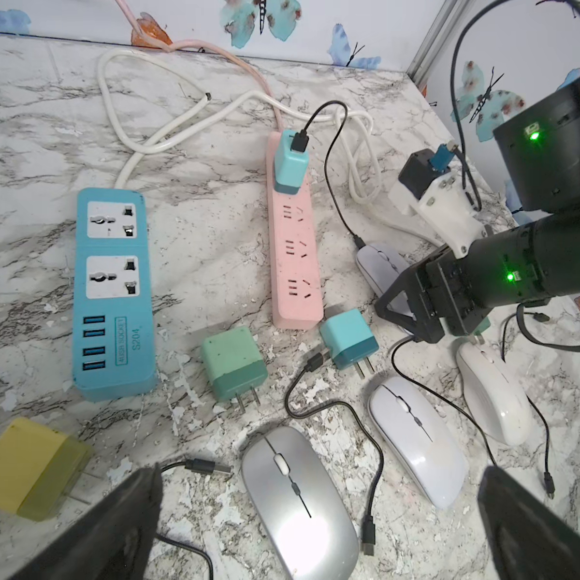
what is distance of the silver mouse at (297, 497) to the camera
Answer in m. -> Depth: 0.232 meters.
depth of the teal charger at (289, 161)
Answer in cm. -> Roughly 31.5 centimeters from the viewpoint.
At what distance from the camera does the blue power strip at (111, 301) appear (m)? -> 0.236 meters or so.
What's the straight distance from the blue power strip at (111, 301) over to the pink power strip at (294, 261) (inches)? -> roughly 6.1 inches
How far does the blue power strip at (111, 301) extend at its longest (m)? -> 0.161 meters, roughly.
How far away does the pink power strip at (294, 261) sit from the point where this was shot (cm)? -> 31.5 centimeters.
